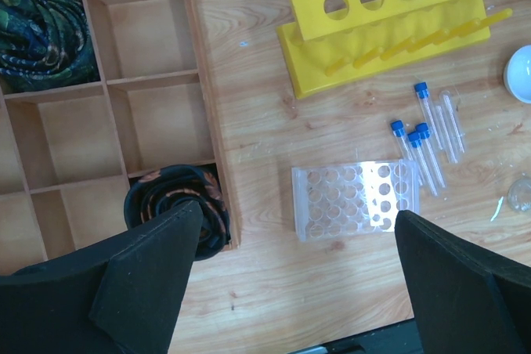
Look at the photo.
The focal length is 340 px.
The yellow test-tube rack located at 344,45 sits 26 centimeters from the gripper's fingertips.
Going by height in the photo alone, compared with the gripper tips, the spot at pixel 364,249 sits lower.
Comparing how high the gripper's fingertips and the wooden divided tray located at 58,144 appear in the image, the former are lower.
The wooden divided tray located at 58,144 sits 31 centimeters from the gripper's fingertips.
